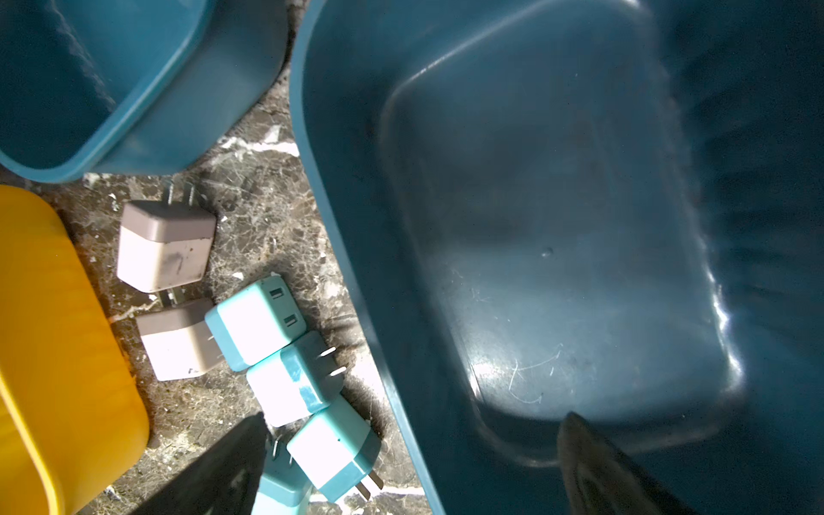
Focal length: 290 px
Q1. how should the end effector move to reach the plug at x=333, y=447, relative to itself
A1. left by 4.6cm, down by 8.2cm and forward by 4.6cm

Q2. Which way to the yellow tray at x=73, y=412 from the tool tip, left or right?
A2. left

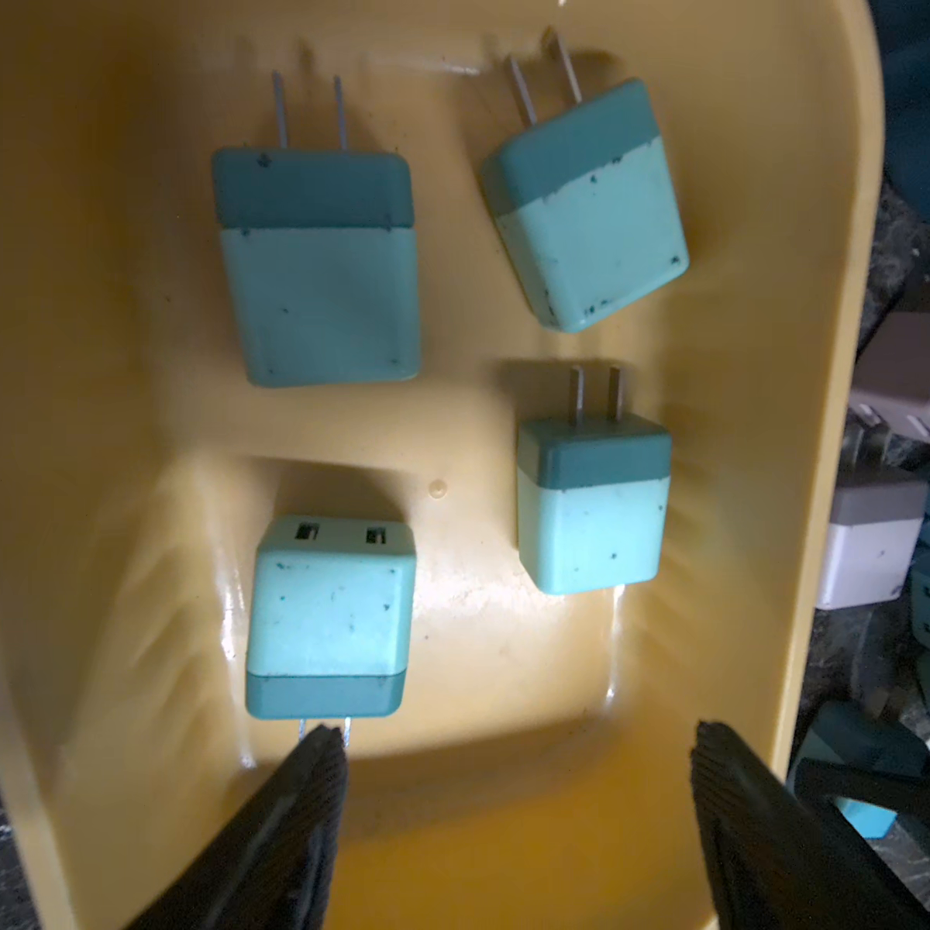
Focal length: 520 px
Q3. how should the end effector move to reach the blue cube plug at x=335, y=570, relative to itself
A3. left by 4.5cm, up by 0.5cm and forward by 4.3cm

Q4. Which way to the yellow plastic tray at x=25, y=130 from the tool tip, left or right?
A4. left

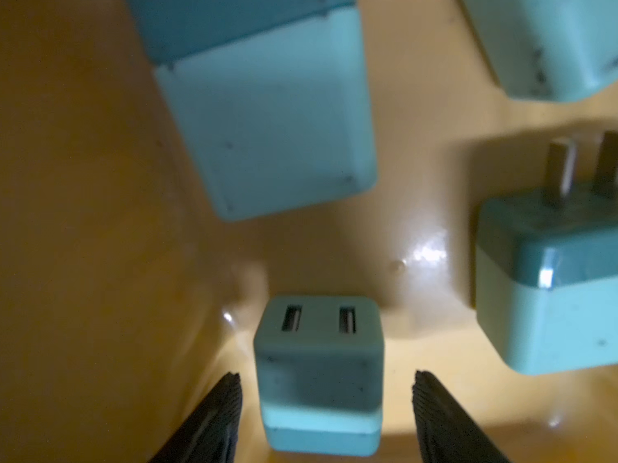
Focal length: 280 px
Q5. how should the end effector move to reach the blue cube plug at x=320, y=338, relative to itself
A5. left by 0.2cm, up by 2.3cm and back by 0.2cm

